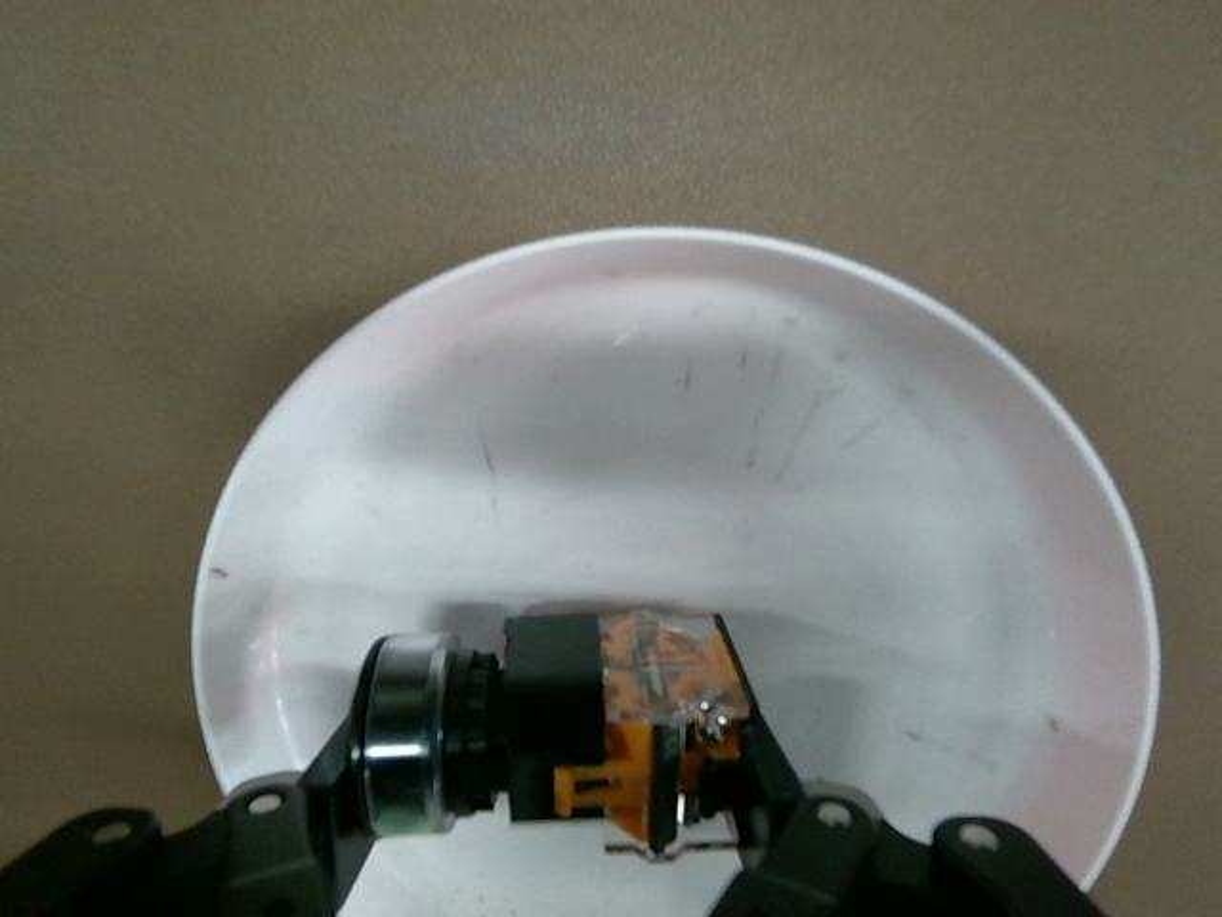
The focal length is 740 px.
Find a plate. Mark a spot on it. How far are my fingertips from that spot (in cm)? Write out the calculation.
Where the fingertips would meet: pixel (567, 730), depth ≈ 16.4 cm
Plate: pixel (736, 425), depth ≈ 14.4 cm
Forward = object depth − fingertip depth = 14.4 − 16.4 = -2.0 cm
Right of the fingertips ≈ 3.4 cm
Down from the fingertips ≈ -6.7 cm
Total distance = √(forward² + right² + down²) = √((-2.0)² + 3.4² + (-6.7)²) = 7.8 cm
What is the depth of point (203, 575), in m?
0.14
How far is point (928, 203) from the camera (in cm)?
13.4
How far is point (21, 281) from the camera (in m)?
0.15
